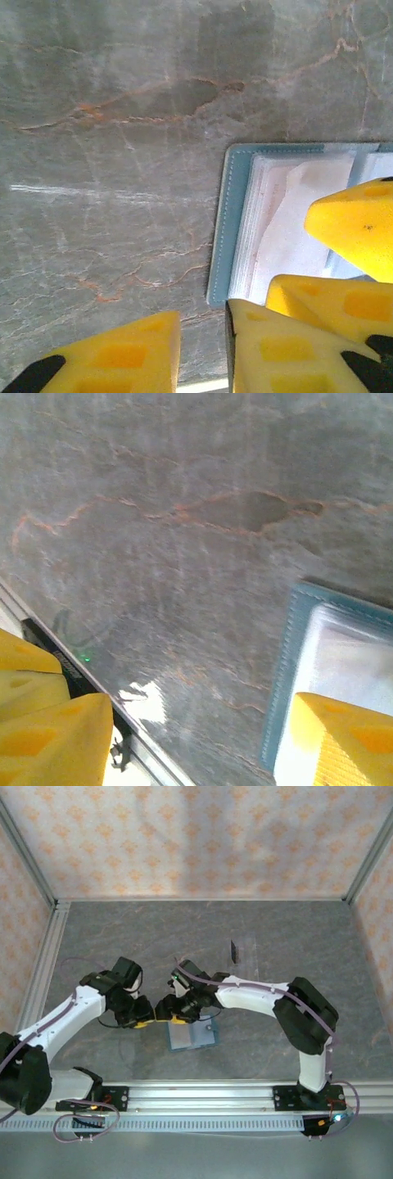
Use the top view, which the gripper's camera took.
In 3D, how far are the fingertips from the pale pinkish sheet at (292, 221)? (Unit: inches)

4.1 inches

